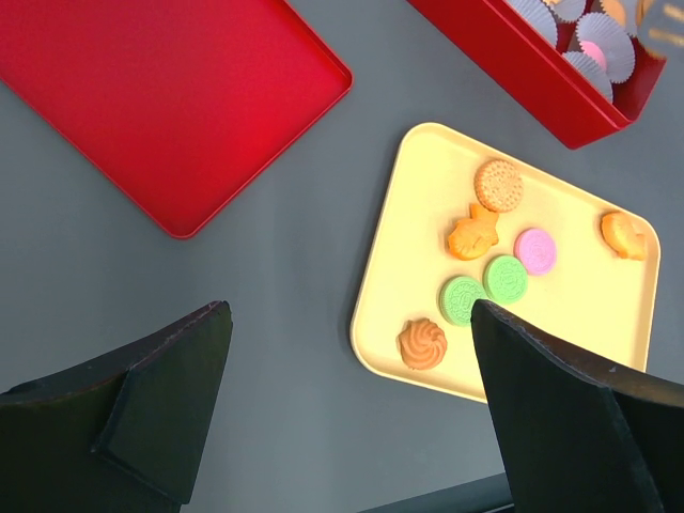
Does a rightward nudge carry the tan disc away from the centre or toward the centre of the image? away from the centre
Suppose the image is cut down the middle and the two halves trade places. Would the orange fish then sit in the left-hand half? yes
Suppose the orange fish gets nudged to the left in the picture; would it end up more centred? yes
